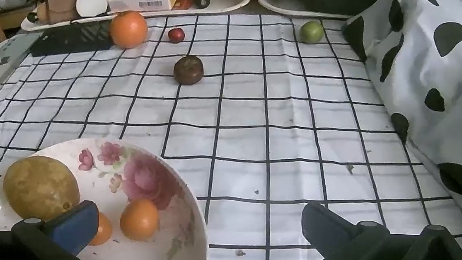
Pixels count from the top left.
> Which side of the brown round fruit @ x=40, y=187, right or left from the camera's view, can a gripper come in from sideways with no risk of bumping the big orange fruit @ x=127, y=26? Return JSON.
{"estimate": "left"}
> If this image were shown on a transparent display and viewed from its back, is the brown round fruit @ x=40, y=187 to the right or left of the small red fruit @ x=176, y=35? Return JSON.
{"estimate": "right"}
